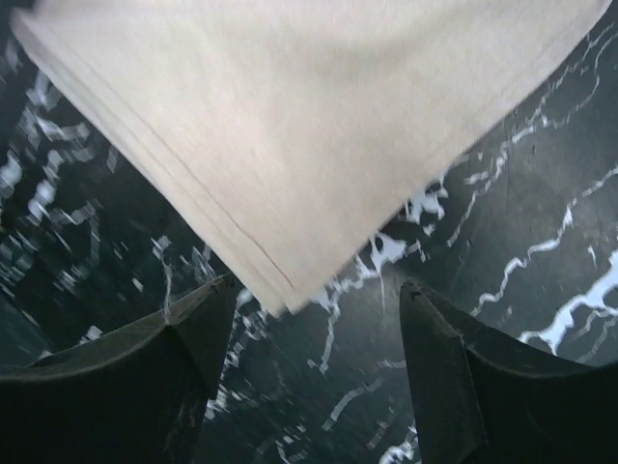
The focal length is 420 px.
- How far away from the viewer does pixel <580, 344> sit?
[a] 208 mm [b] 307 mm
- a
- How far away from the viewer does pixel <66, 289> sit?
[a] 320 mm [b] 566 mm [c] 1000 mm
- a
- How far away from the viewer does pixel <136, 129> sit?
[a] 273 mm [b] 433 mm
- a
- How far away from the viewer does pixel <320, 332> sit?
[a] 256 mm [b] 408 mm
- a
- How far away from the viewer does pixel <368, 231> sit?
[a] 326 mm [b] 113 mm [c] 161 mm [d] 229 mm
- d
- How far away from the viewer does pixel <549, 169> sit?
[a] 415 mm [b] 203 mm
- b
